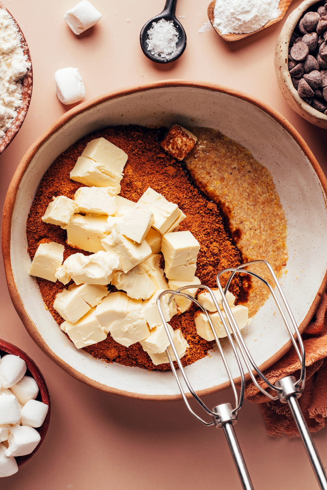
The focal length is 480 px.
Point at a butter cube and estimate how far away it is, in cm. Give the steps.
Position in the image: (88, 268)
Endpoints: (55, 273), (118, 264)
Span in pixels = sqrt((118 - 55)^2 + (273 - 264)^2) = 64 px
True span ≈ 4.6 cm
Depth = focal length * true span / span in pixels = 480 * 4.6 / 64 = 34.5 cm
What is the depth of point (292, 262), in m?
0.388
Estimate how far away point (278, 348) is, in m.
0.367
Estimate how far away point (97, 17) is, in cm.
38.0
